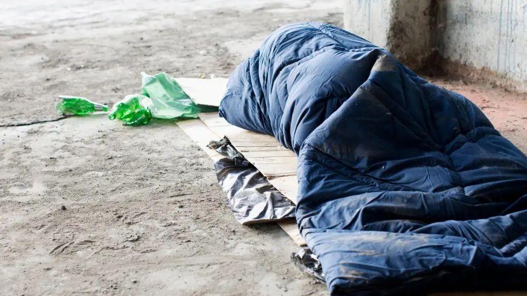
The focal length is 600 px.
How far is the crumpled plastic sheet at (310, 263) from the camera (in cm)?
253.1
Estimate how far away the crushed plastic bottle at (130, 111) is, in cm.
459.8
